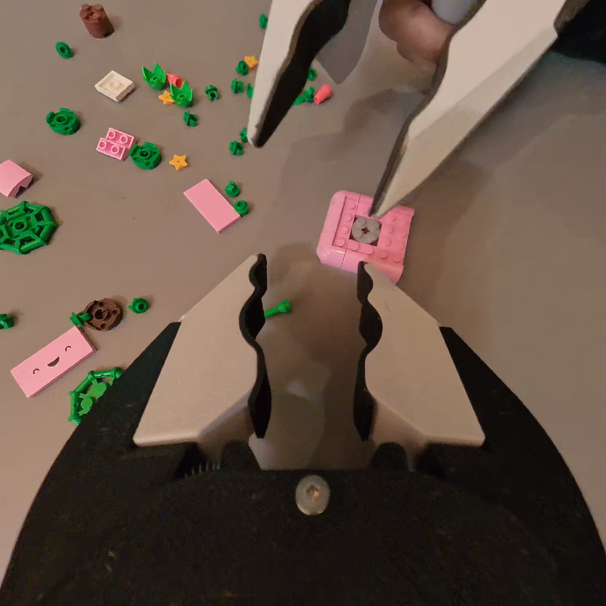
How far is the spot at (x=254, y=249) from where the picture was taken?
16.7 centimetres
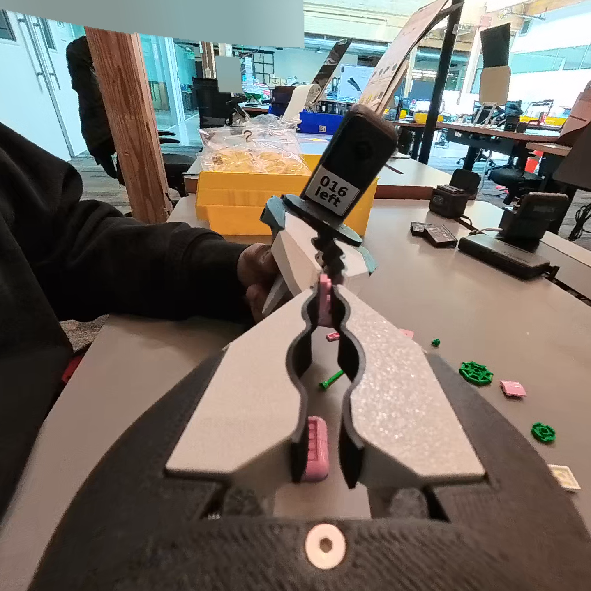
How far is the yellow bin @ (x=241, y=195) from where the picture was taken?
54.1 centimetres
